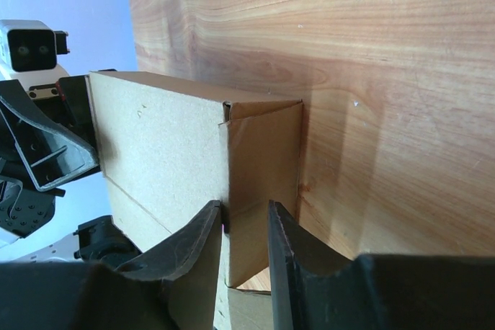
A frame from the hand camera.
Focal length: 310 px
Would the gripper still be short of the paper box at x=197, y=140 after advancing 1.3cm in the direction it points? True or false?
true

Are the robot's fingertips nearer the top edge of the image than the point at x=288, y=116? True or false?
false

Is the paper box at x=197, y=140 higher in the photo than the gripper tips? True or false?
true

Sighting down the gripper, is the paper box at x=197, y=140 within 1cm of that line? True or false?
false

